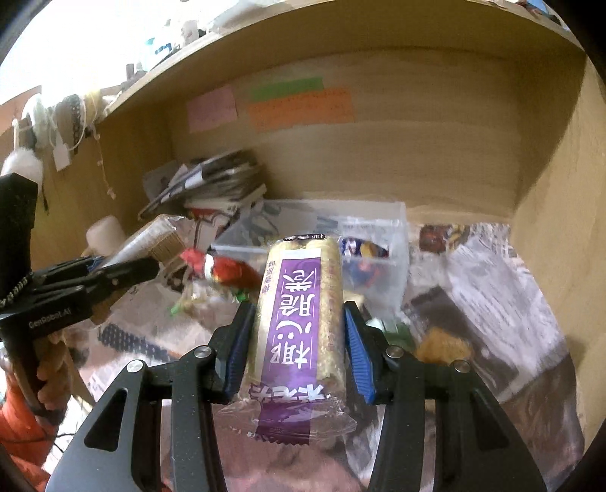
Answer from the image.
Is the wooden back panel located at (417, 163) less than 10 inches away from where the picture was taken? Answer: no
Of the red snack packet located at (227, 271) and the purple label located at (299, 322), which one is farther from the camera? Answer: red snack packet
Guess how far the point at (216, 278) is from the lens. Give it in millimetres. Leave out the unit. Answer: 226
